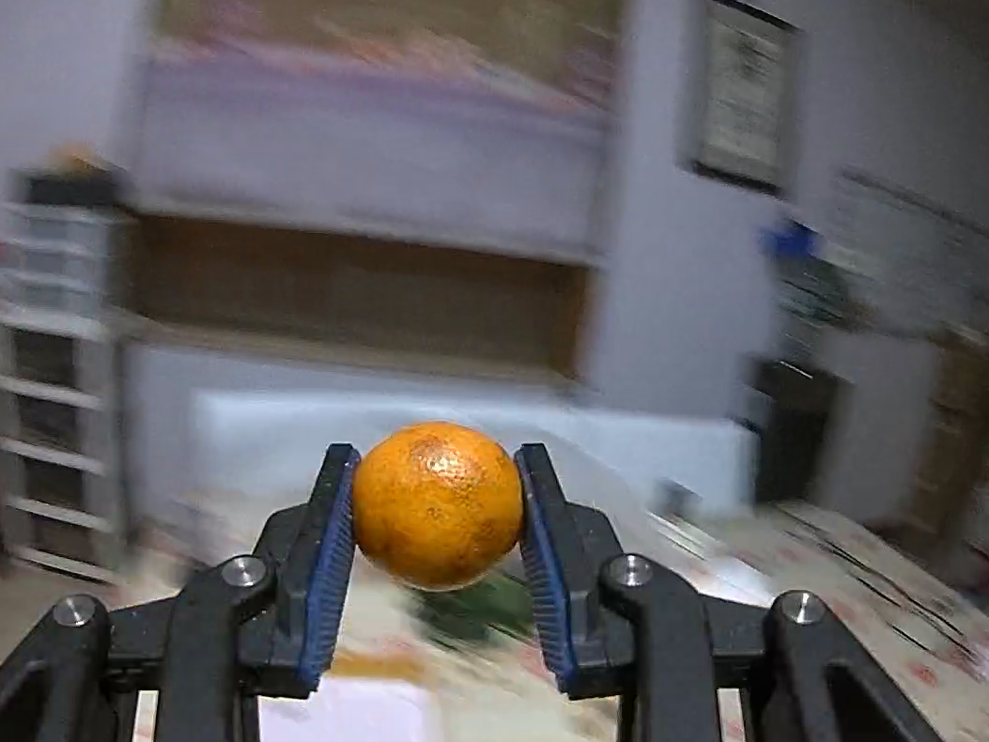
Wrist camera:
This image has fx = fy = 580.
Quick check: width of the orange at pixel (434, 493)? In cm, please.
3.1
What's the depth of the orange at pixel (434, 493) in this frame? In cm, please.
9.7
